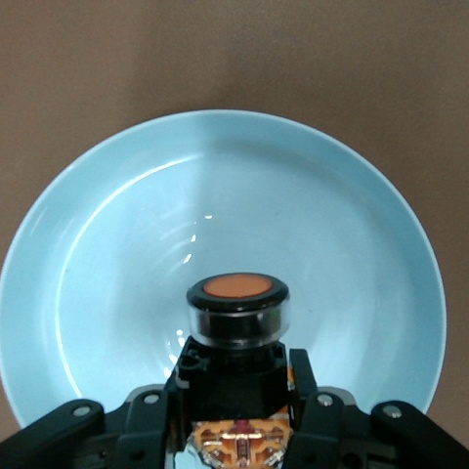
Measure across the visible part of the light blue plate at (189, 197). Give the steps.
Actual size ≈ 17.4 cm
Opposite edges: (2, 272), (433, 255)
Size in pixels = √((433 - 2)² + (272 - 255)²) = 431 px
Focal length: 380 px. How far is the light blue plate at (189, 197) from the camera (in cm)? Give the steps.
Distance from the camera = focal length × actual size / size in pixels = 380 × 17.4 / 431 = 15.3 cm
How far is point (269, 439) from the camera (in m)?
0.120
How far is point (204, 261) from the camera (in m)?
0.166
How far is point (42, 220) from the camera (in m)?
0.151
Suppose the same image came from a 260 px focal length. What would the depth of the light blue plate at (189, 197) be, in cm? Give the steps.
Distance from the camera = focal length × actual size / size in pixels = 260 × 17.4 / 431 = 10.5 cm
